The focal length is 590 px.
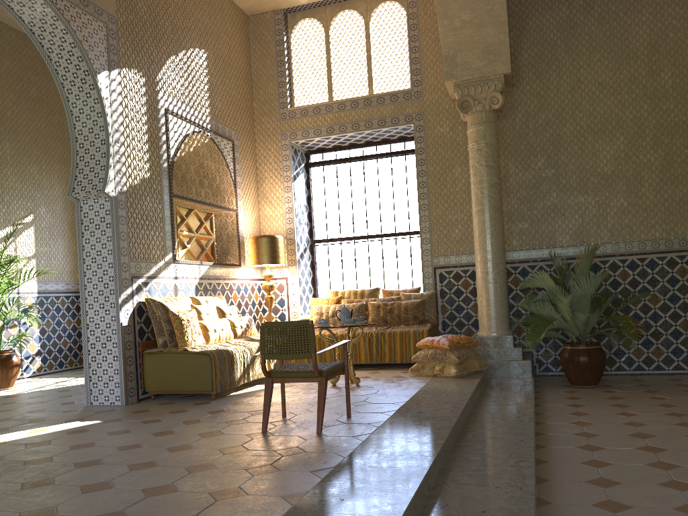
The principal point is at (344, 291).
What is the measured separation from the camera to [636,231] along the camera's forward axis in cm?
1123

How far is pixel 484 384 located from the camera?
33.0ft

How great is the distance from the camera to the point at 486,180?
11163 millimetres

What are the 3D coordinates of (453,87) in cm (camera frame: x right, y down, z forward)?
(206, -384, 1123)

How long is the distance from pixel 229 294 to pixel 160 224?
254 cm

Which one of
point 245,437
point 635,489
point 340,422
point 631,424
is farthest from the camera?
point 631,424

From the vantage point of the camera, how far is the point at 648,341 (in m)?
11.2

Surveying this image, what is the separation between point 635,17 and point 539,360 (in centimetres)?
676

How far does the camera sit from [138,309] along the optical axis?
364 inches

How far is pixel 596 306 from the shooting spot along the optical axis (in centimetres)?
1035

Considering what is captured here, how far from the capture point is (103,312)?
8.90 metres

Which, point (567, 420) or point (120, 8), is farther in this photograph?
point (120, 8)

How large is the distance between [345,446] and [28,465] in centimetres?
301

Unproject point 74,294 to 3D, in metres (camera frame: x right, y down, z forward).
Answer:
(-6.75, 0.08, 14.92)

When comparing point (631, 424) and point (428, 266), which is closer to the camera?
point (631, 424)

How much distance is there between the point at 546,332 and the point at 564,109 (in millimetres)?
4528

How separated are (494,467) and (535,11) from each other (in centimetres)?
986

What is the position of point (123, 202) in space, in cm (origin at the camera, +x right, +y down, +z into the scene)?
(-336, -135, 905)

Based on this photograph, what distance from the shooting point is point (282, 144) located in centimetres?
1341

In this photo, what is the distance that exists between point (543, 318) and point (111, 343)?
6.89m

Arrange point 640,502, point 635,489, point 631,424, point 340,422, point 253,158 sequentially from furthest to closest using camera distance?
1. point 253,158
2. point 631,424
3. point 340,422
4. point 635,489
5. point 640,502

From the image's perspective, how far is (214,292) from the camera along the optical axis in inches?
453

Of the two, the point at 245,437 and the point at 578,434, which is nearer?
the point at 245,437
